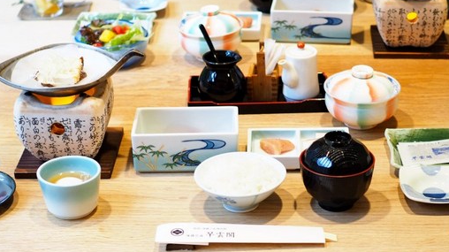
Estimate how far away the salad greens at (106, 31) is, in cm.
201.4
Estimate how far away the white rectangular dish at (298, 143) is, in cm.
157.2
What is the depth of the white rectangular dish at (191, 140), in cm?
150.4
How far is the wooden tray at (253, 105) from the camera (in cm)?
174.6
